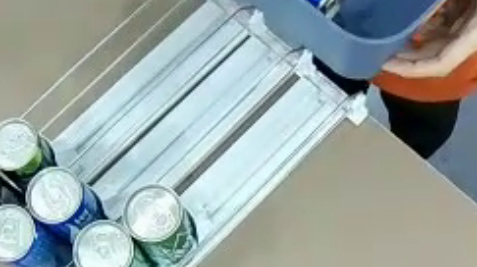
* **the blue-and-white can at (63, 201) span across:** 0.062 metres
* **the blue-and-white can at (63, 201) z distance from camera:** 0.609 metres
